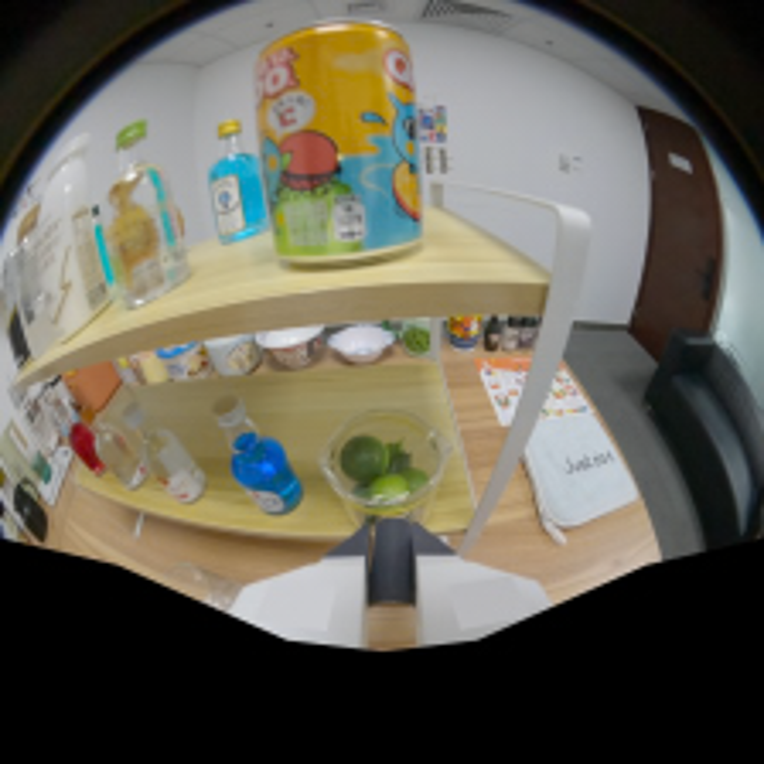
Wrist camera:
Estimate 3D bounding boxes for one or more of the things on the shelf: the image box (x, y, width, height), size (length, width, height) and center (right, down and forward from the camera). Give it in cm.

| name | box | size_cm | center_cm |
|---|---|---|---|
| clear glass bottle | [215, 396, 89, 119] | [3.3, 2.8, 9.8] | [-7.6, 5.6, 17.4] |

